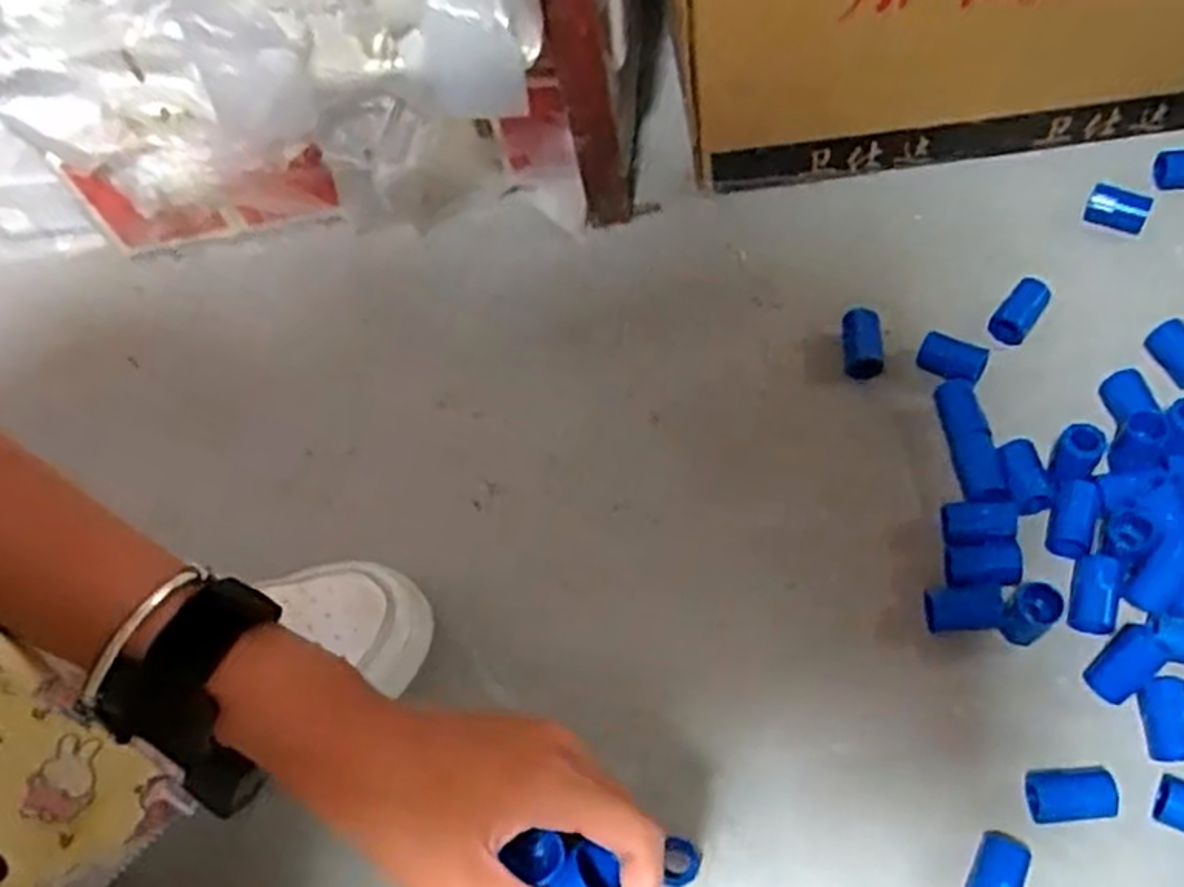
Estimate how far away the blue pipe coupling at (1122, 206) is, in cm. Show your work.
Edges: (1086, 200), (1148, 218)
Actual size: about 4.2 cm
Size in the image = sqrt((1148 - 1086)^2 + (218 - 200)^2) = 65 px
Focal length: about 970 px
Depth = focal length * actual size / size in the image = 970 * 4.2 / 65 = 62.7 cm
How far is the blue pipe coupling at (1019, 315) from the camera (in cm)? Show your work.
Edges: (1043, 282), (997, 341)
Actual size: about 4.7 cm
Size in the image = sqrt((1043 - 997)^2 + (341 - 282)^2) = 75 px
Depth = focal length * actual size / size in the image = 970 * 4.7 / 75 = 60.8 cm
